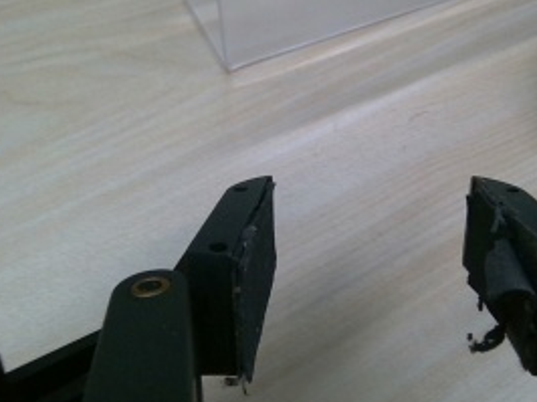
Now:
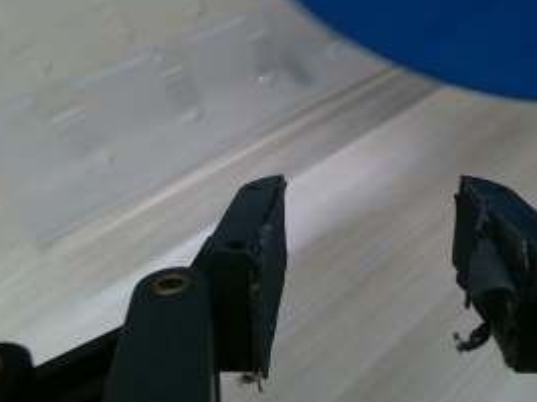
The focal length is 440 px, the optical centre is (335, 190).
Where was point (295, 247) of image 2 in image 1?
[493, 126]
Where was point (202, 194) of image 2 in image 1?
[391, 54]
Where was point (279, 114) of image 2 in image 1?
out of view
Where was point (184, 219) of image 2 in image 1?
[373, 75]
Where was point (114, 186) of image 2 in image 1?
[311, 20]
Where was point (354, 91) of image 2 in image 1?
out of view
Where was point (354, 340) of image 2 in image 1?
out of view
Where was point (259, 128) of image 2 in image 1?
out of view
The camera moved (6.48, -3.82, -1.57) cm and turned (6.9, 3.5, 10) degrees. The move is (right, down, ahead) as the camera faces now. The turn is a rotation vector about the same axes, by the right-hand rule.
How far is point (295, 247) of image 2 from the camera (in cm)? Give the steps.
Match in image 1: (493, 126)
Lens distortion: small
With the camera's turn undone = (493, 126) rotated by (-6.9, -3.5, -10) degrees = (453, 157)
Disparity in x = 453 - 295 = 158 px
Pixels from centre = 453 - 335 = 118 px
Depth = (focal length × move right - pixels from centre × move ahead) / disparity = (440 × 6.48 - 118 × (-1.57)) / 158 = (2851.2 - (-185.26)) / 158 = 3036.46 / 158 = 19.2 cm
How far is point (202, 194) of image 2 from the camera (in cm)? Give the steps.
Match in image 1: (391, 54)
Lens distortion: small
With the camera's turn undone = (391, 54) rotated by (-6.9, -3.5, -10) degrees = (344, 105)
Disparity in x = 344 - 202 = 142 px
Pixels from centre = 344 - 335 = 9 px
Depth = (focal length × move right - pixels from centre × move ahead) / disparity = (440 × 6.48 - 9 × (-1.57)) / 142 = (2851.2 - (-14.13)) / 142 = 2865.33 / 142 = 20.2 cm
